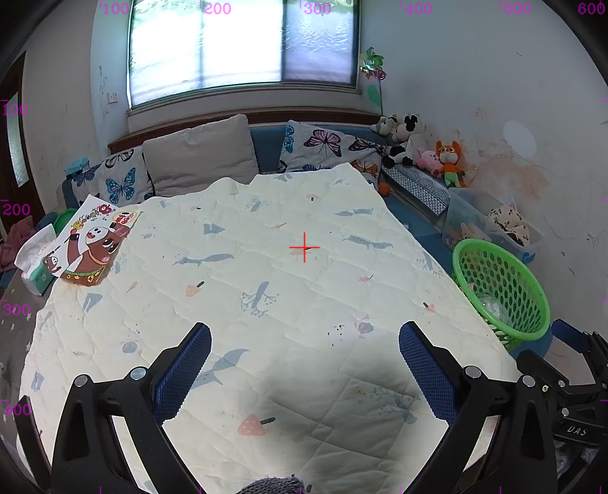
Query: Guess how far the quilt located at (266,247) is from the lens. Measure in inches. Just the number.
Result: 15.3
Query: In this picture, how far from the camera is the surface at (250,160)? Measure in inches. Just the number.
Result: 44.2
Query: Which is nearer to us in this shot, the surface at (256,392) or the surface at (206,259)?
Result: surface at (256,392)
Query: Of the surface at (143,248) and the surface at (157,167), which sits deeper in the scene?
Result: surface at (157,167)
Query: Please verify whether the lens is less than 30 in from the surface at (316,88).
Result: No
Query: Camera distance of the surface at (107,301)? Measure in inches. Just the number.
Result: 11.0
